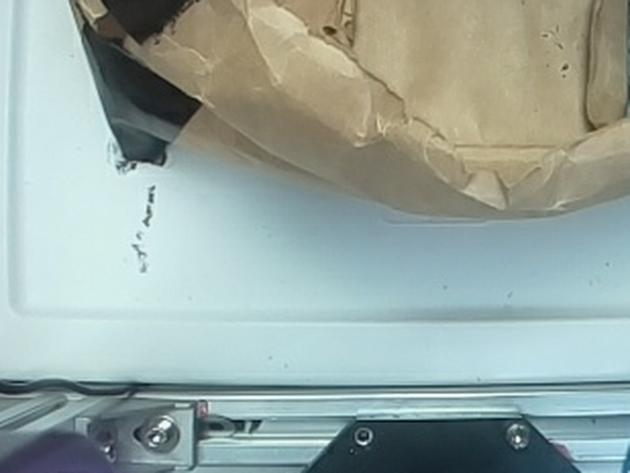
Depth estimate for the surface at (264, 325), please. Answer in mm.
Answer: About 280 millimetres.
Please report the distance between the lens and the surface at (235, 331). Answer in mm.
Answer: About 281 millimetres.
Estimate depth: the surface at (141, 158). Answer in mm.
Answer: About 286 millimetres.
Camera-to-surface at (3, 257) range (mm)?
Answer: About 290 millimetres.
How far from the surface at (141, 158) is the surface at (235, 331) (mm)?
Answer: About 83 millimetres.
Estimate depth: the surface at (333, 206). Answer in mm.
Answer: About 280 millimetres.
